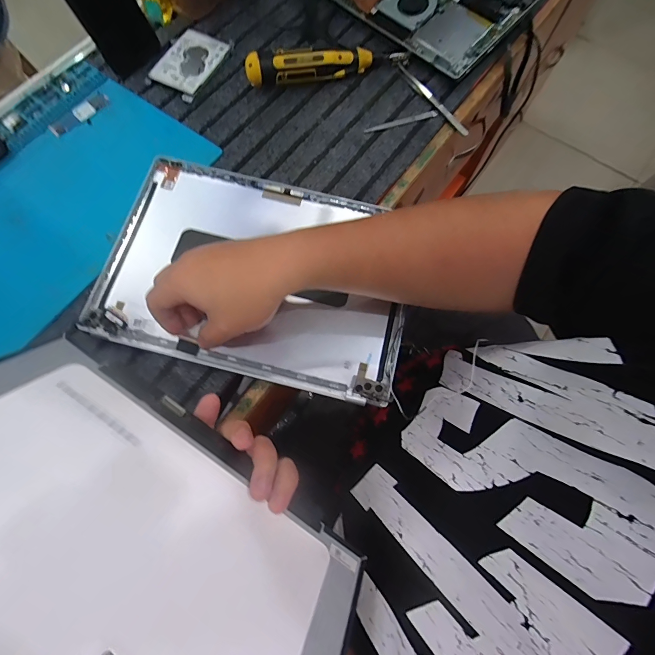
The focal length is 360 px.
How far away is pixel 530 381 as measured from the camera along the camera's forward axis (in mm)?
295

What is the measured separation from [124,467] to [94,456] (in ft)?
0.07

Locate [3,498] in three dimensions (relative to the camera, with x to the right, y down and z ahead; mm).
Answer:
(-182, 96, 202)

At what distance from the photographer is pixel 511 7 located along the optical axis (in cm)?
46.0

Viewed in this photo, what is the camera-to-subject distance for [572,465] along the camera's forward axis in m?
0.23

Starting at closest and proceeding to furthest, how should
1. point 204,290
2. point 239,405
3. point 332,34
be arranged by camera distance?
point 204,290 → point 239,405 → point 332,34

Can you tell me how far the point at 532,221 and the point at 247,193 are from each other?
0.30m

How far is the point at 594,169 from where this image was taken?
1461mm

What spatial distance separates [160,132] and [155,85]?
7.1 cm

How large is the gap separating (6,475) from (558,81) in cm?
204.1

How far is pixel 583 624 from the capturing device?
189mm

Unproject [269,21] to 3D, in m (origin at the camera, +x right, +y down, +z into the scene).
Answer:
(-0.080, -0.422, 0.496)

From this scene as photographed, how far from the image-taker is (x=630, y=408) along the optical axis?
22.3 cm

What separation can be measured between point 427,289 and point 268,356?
170 millimetres

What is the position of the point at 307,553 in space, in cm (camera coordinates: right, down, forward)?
(-1.5, 17.1, 27.2)

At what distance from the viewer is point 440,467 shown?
1.047ft

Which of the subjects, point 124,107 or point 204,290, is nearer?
point 204,290

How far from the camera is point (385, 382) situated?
1.187 feet

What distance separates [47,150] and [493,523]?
0.60 m

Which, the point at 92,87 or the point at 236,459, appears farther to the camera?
the point at 92,87

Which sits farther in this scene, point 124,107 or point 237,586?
point 124,107

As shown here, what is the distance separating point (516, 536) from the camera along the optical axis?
0.24 m

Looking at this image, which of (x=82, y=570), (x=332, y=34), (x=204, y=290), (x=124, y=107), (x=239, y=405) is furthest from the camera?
(x=332, y=34)
